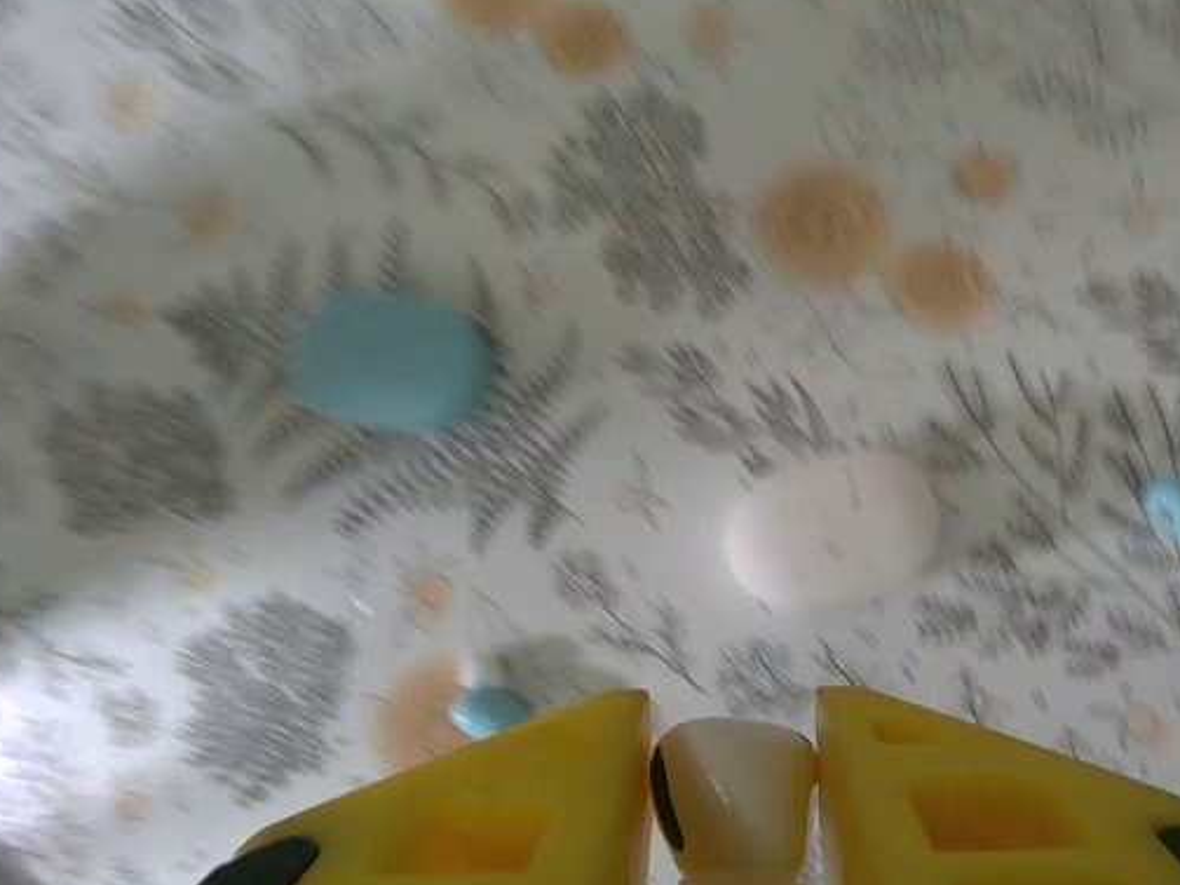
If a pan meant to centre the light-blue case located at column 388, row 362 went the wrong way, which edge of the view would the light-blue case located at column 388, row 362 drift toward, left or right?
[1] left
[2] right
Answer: [1]
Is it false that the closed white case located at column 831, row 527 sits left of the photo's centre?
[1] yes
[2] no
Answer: [1]
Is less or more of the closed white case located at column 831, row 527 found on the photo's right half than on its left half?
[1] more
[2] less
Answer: [1]
